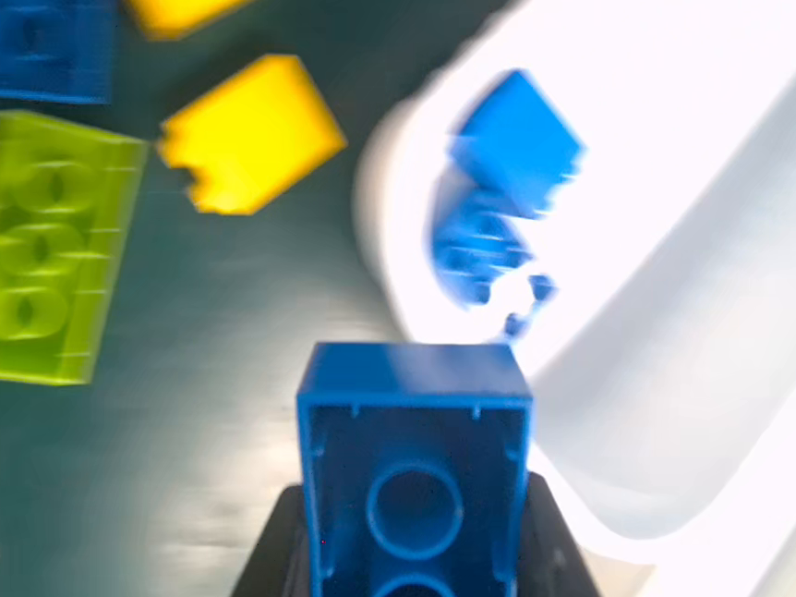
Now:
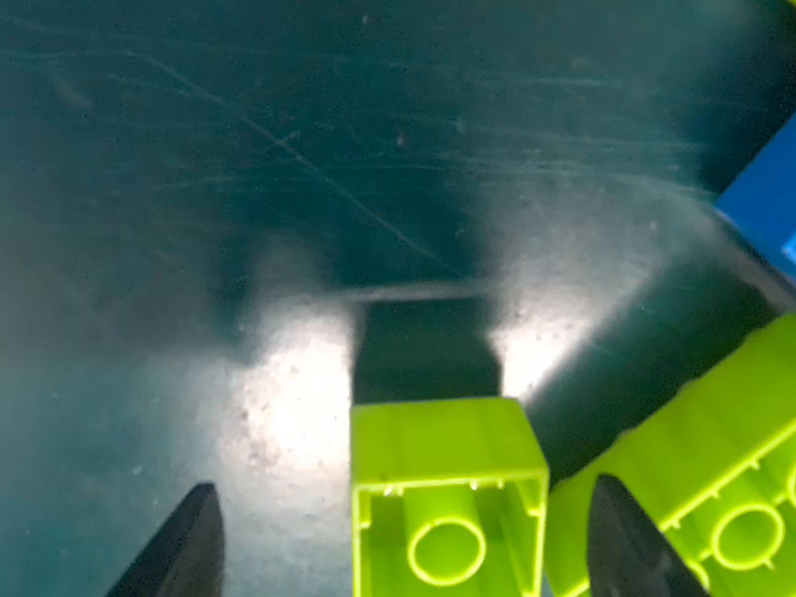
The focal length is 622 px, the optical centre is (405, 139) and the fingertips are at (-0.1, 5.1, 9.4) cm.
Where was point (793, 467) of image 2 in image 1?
[41, 191]
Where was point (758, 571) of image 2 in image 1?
[82, 263]
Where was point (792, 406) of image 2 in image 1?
[1, 160]
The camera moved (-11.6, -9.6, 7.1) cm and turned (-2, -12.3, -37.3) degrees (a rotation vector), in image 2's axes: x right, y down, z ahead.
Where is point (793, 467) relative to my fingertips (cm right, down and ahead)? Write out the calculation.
Match in image 1: (41, 191)
Lens distortion: small
Corrected for the turn = (41, 191) rotated by (2, 12.3, 37.3) degrees = (238, -4)
Disparity in x = 238 - 793 = -555 px
Pixels from centre = 238 - 405 = -167 px
Depth = (focal length × move right - pixels from centre × move ahead) / disparity = (622 × (-11.6) - (-167) × 7.1) / (-555) = (-7215.2 - (-1185.7)) / (-555) = -6029.5 / (-555) = 10.9 cm
Right of the camera ≈ 6.8 cm
Down from the camera ≈ 5.3 cm
Offset = (right, down, depth) - fingertips = (6.8, 5.3, 10.9) - (-0.1, 5.1, 9.4) = (6.9, 0.2, 1.5) cm
Between the fingers? no
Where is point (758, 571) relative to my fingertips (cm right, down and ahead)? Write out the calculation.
Match in image 1: (82, 263)
Lens distortion: small
Corrected for the turn = (82, 263) rotated by (2, 12.3, 37.3) degrees = (228, 71)
Disparity in x = 228 - 758 = -530 px
Pixels from centre = 228 - 405 = -177 px
Depth = (focal length × move right - pixels from centre × move ahead) / disparity = (622 × (-11.6) - (-177) × 7.1) / (-530) = (-7215.2 - (-1256.7)) / (-530) = -5958.5 / (-530) = 11.2 cm
Right of the camera ≈ 6.4 cm
Down from the camera ≈ 7.2 cm
Offset = (right, down, depth) - fingertips = (6.4, 7.2, 11.2) - (-0.1, 5.1, 9.4) = (6.5, 2.1, 1.8) cm
Between the fingers? no
